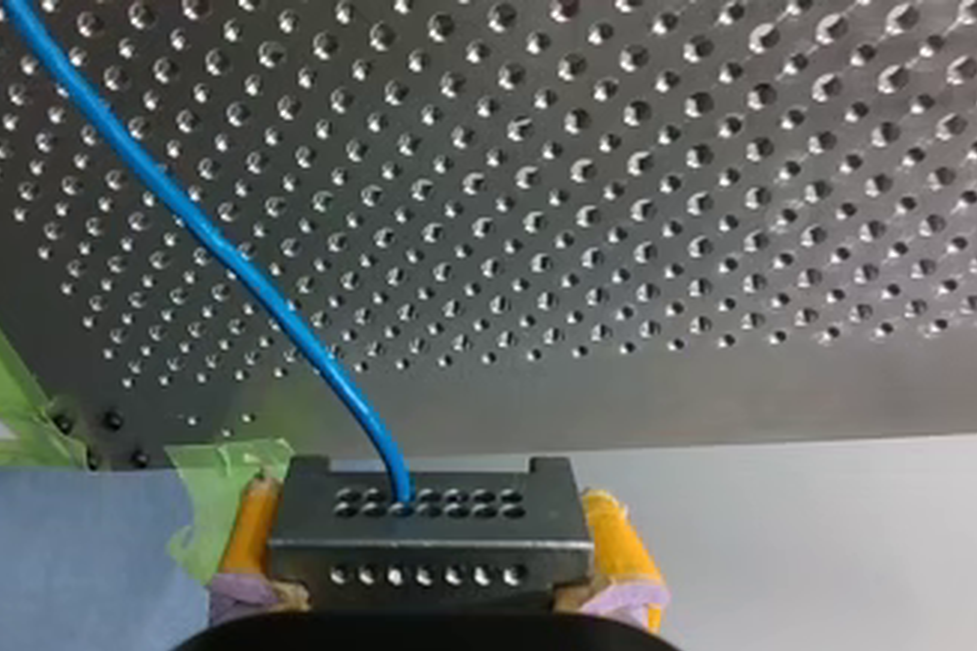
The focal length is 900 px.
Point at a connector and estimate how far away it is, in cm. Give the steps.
Location: (425, 518)
Edge pixels: (270, 531), (590, 531)
Apparent size = 590 − 270 = 320 px
Real size ≈ 4.1 cm
Distance from the camera = focal length × real size ÷ apparent size = 900 × 4.1 ÷ 320 = 11.5 cm
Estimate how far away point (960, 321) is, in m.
0.355
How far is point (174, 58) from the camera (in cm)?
31.6
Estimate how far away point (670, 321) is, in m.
0.373
